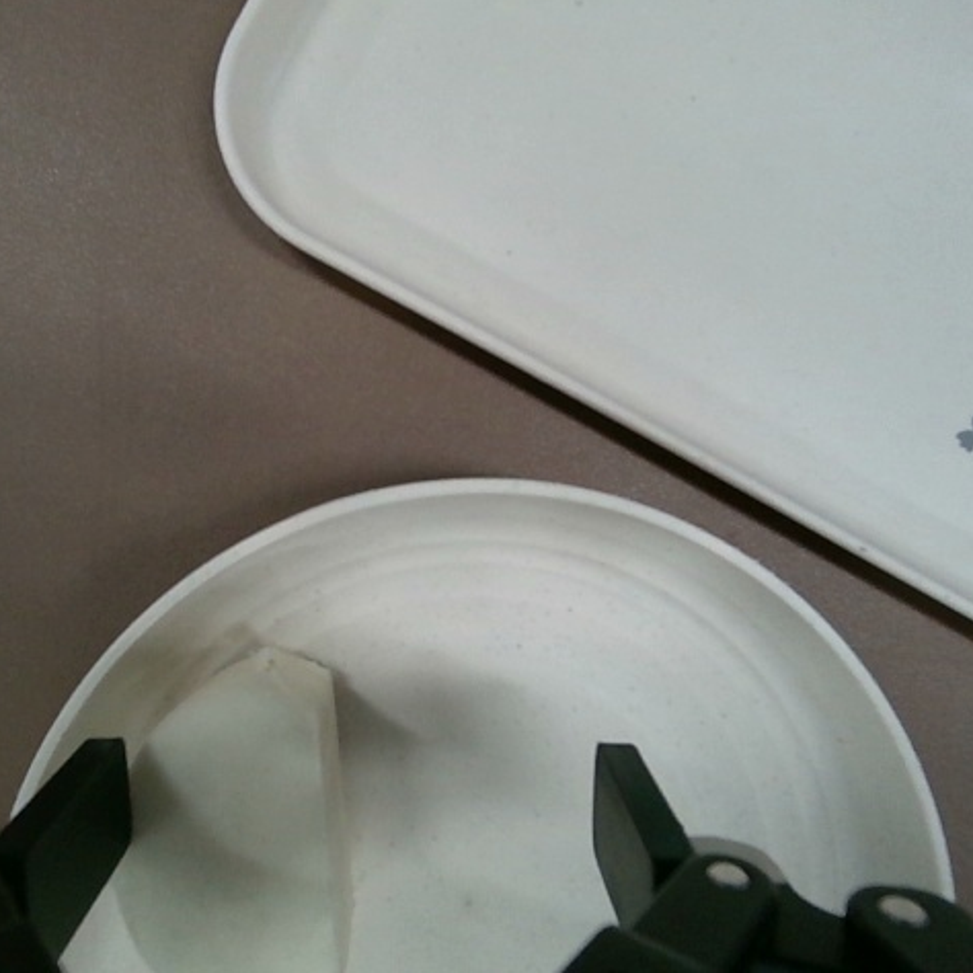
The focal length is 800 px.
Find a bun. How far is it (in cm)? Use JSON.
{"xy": [241, 809], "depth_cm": 14.7}
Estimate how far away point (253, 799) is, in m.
0.15
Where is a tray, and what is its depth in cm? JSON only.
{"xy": [672, 235], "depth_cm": 17.7}
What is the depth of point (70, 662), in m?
0.17
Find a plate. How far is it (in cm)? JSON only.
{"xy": [569, 604], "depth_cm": 17.5}
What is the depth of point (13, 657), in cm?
17.4
